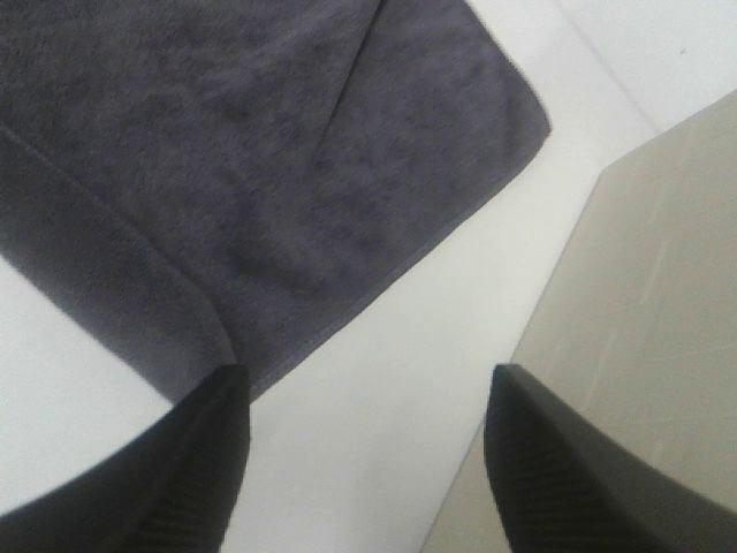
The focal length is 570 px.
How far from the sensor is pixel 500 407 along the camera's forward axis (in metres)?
0.112

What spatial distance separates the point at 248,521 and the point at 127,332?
3.32 inches

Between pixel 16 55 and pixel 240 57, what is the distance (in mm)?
88

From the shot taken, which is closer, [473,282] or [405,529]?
[405,529]

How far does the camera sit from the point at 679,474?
0.544ft

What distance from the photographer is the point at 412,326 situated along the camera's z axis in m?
0.275

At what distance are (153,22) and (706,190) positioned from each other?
253 mm

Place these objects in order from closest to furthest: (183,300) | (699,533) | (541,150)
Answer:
(699,533) < (183,300) < (541,150)

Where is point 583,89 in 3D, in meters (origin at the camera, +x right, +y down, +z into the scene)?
(0.142, -0.111, 0.385)

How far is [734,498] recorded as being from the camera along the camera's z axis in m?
0.147

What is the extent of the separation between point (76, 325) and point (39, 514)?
15.6 centimetres

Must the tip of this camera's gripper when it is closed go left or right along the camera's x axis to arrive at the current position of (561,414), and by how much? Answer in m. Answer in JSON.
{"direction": "right", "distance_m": 0.032}

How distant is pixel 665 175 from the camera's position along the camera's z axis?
0.987ft

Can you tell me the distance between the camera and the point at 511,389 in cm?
10.4

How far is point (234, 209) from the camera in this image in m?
0.246

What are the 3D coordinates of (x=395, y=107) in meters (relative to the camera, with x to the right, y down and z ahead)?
(0.014, -0.078, 0.304)

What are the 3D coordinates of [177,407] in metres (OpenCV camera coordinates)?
(-0.032, 0.025, 0.097)

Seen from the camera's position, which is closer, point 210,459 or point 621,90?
point 210,459

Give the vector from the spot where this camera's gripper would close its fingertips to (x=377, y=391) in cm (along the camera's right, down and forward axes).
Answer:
(0.4, 2.9, 13.8)

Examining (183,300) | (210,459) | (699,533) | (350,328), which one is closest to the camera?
(699,533)

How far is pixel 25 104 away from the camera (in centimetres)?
21.7

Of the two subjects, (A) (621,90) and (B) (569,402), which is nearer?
(B) (569,402)

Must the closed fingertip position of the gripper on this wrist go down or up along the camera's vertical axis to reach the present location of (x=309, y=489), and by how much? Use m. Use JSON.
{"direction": "down", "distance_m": 0.062}

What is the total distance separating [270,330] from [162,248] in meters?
0.054

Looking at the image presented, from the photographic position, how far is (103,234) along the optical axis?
21.9cm

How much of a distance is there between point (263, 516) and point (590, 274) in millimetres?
190

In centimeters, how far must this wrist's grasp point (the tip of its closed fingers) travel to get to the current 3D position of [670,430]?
11.2
